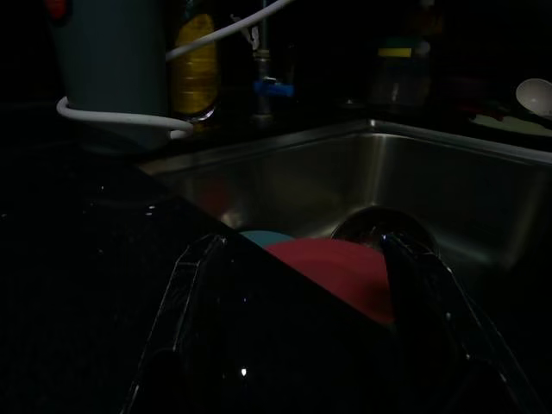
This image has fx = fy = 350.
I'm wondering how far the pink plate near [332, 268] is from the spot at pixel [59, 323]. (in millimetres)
around 358 mm
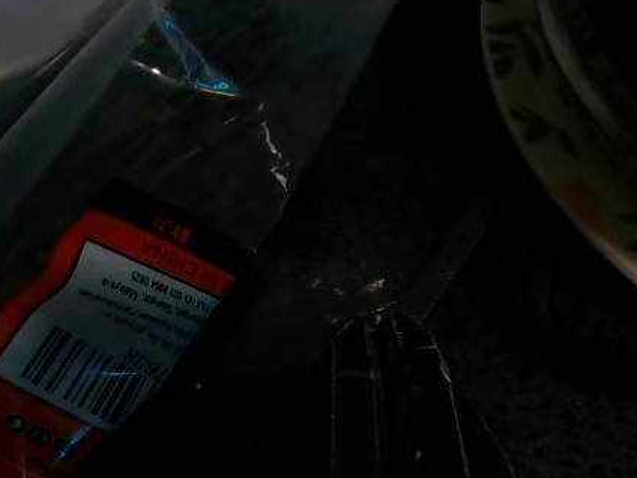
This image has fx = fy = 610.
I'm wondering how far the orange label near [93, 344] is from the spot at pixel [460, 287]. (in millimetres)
around 70 mm
